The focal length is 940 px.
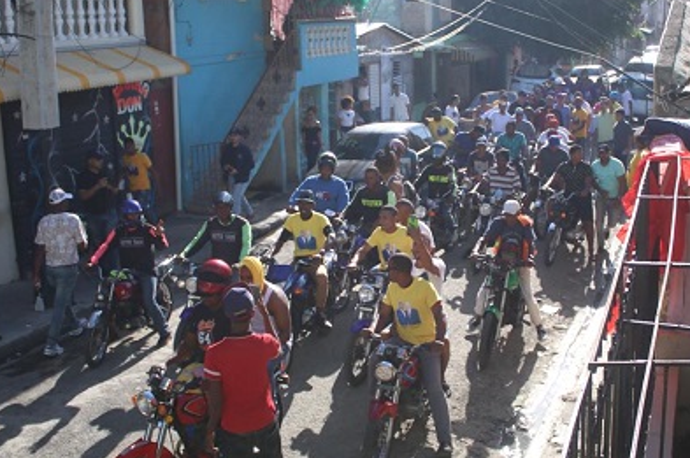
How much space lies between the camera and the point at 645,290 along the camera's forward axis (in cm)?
853

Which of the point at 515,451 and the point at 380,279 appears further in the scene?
the point at 380,279

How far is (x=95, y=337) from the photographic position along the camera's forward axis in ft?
30.1

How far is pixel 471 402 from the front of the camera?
8.18m

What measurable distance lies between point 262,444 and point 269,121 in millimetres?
12113

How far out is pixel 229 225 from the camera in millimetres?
9234

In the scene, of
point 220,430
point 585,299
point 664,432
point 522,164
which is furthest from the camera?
point 522,164

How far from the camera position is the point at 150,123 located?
602 inches

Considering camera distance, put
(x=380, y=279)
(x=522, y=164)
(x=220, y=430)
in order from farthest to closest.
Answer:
(x=522, y=164)
(x=380, y=279)
(x=220, y=430)

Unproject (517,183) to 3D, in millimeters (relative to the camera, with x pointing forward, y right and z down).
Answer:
(13168, 2420, -642)

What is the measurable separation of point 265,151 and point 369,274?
8.09m

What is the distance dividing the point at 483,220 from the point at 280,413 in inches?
277

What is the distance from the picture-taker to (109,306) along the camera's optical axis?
933 cm

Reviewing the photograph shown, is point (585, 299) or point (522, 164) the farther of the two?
point (522, 164)

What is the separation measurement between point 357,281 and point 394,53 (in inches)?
649

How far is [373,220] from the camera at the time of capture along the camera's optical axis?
10.6 metres

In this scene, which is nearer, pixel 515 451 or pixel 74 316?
pixel 515 451

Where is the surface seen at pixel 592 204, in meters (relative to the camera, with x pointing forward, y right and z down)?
(12.31, 3.27, -0.32)

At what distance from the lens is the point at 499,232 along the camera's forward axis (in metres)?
9.55

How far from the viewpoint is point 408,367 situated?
23.1ft

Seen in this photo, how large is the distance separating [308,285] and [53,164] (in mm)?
4974

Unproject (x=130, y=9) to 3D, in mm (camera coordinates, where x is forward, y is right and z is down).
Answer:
(14509, -3251, -3339)

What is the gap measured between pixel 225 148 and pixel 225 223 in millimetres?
6009
